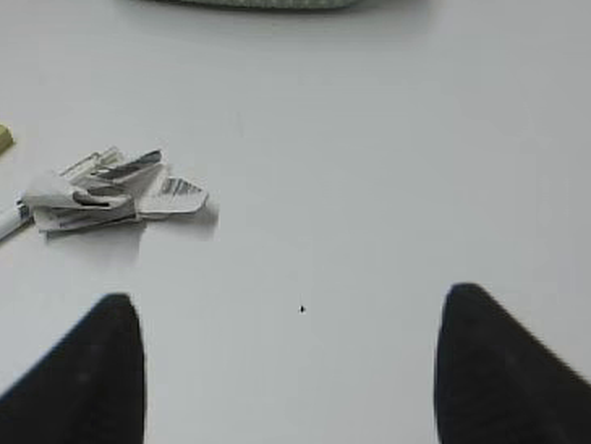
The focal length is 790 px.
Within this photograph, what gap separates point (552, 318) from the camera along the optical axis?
1.243 ft

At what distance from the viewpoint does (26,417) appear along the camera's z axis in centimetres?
8.5

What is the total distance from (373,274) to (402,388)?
60mm

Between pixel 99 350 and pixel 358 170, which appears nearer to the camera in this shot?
pixel 99 350

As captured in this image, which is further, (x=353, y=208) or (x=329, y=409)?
(x=353, y=208)

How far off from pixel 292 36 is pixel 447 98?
0.106 m

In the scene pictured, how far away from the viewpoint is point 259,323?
0.377 m

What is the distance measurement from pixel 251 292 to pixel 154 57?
0.178 metres

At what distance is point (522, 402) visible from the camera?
0.286ft

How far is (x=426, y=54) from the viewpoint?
48.5cm

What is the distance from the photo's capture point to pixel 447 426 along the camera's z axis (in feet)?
0.381

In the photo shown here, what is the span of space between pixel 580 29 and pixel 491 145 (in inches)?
4.70

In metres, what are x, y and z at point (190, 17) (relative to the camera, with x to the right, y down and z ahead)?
(-0.067, -0.131, 0.505)

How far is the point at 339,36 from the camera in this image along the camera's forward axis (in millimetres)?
494

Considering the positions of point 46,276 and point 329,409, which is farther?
point 46,276

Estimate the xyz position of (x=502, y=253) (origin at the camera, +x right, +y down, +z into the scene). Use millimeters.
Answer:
(104, 16, 400)

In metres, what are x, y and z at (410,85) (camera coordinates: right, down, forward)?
(0.069, -0.082, 0.470)

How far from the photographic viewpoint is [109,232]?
0.407 meters

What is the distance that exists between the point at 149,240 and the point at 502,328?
317 millimetres

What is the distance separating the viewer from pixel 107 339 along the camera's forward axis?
0.331 ft

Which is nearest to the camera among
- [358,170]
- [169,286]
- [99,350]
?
[99,350]

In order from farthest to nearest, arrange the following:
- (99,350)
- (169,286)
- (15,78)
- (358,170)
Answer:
(15,78)
(358,170)
(169,286)
(99,350)

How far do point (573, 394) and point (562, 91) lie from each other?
1.344ft
